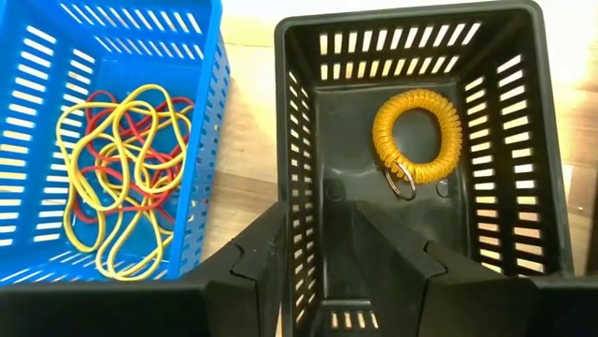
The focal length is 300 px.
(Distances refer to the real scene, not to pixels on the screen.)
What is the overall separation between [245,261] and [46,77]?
7.10 inches

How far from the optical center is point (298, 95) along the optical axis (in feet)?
0.50

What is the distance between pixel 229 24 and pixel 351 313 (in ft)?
0.62

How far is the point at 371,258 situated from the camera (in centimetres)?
9.1

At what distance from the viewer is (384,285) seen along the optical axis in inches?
3.23

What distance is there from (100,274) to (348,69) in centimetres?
17.3

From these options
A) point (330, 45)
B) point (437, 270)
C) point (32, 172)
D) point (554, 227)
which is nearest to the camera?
point (437, 270)

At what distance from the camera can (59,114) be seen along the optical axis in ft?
0.58

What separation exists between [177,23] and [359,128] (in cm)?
11.4

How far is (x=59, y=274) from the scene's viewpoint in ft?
0.52

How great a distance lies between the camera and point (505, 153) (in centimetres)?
14.2

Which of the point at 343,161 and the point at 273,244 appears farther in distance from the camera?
the point at 343,161

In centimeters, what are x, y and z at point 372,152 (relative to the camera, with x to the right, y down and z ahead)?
(4.3, -0.9, 17.6)

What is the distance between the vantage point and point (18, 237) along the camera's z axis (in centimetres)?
16.4

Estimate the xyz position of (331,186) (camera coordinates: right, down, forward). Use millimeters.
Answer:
(19, 11, 177)

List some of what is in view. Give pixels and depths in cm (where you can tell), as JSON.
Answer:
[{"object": "blue basket", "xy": [202, 56]}, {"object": "black basket", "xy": [523, 140], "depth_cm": 13.1}, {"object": "orange coil ring", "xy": [417, 136]}]

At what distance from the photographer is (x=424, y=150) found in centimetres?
17.3

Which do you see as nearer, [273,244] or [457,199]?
[273,244]
